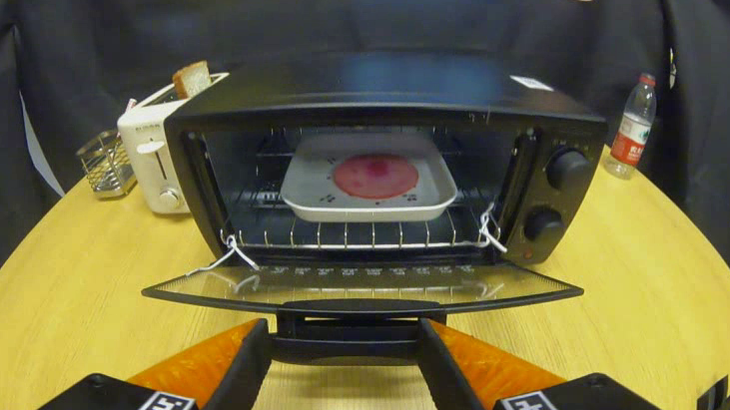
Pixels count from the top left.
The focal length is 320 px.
Measured from the camera, the closer of the black toaster oven at x=393, y=93 and the white pop-up toaster at x=155, y=152 is the black toaster oven.
Relative to the camera, the spot at x=537, y=30 sits at a depth of 53.6cm.
The depth of the spot at x=622, y=248 exceeds that of the spot at x=545, y=231 by 7.8cm.
The spot at x=566, y=96 is at a depth of 22.5cm.
In camera coordinates, the spot at x=136, y=232 has a depth of 31.5cm.
Depth-wise, of the spot at x=543, y=222 and the spot at x=156, y=69, the nearer is the spot at x=543, y=222.
